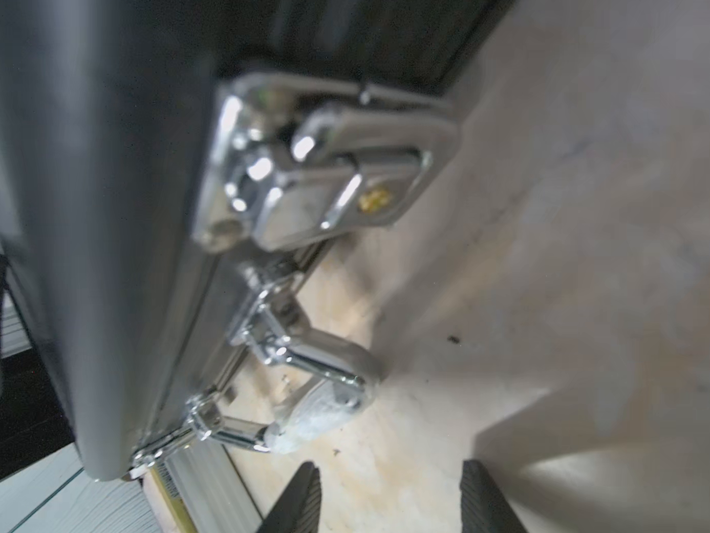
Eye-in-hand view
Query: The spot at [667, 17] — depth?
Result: 1.7 in
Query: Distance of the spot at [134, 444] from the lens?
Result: 6.1 in
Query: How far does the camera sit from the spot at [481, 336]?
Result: 3.0 in
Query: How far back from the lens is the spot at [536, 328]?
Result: 2.6 in
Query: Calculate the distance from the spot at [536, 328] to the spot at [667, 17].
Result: 2.0 in
